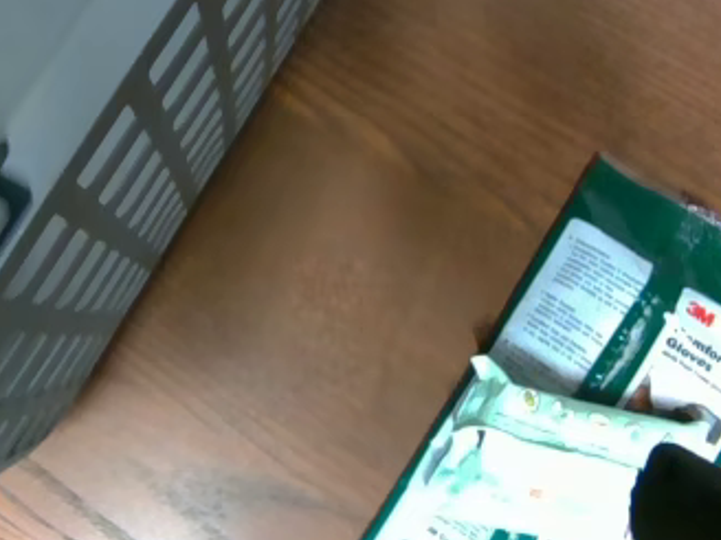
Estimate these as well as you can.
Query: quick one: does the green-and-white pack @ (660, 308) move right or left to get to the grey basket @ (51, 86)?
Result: left
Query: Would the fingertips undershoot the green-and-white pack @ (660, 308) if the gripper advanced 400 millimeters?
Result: no
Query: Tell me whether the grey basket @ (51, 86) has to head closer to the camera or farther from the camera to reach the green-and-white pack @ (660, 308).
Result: farther
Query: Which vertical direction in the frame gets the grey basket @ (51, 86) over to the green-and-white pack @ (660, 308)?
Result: down
